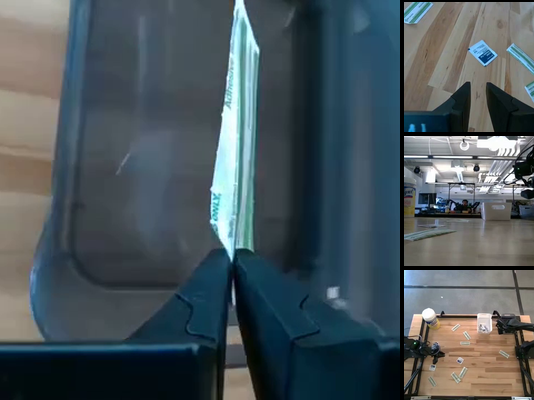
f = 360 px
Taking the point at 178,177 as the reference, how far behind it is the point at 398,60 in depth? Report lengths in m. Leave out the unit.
0.050

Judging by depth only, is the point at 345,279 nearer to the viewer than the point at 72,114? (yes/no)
no

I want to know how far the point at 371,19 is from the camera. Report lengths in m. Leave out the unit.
0.218

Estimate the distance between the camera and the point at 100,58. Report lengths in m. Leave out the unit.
0.173

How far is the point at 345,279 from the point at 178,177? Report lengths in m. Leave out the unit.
0.113

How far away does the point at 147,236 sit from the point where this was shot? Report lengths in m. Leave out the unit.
0.174

